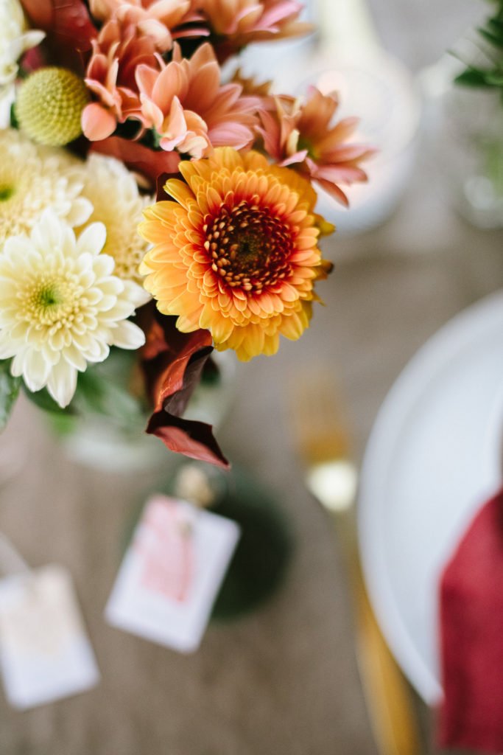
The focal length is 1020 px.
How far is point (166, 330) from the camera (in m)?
0.405
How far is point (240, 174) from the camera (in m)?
0.376
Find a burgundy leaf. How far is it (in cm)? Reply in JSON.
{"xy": [177, 384], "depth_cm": 36.2}
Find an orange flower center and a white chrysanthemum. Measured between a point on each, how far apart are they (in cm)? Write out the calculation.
Orange flower center: pixel (249, 246), depth ≈ 37.7 cm
White chrysanthemum: pixel (117, 211), depth ≈ 40.4 cm
Offset in the image plane ≈ 5.5 cm
Depth offset = 40.4 - 37.7 = 2.7 cm
Distance = √(offset in the image plane² + depth offset²) = √(5.5² + 2.7²) = 6.1 cm
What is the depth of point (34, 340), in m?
0.386
